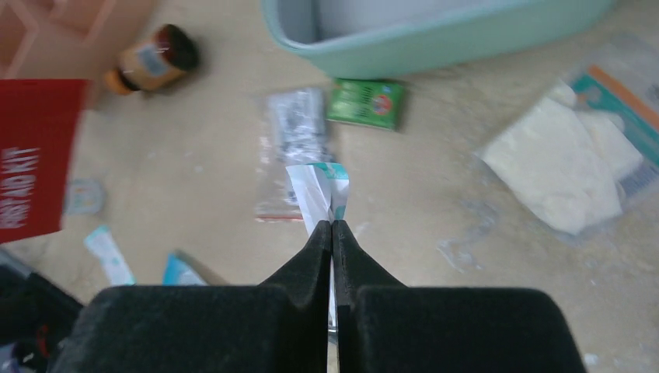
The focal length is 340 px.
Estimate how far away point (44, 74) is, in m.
0.349
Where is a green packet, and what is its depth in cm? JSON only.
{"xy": [364, 105], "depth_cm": 26.8}
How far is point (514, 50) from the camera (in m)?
0.242
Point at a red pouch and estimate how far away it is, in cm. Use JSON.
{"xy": [42, 104], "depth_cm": 17.5}
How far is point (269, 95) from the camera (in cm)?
32.3
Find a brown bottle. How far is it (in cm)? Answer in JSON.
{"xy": [158, 60], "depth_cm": 32.1}
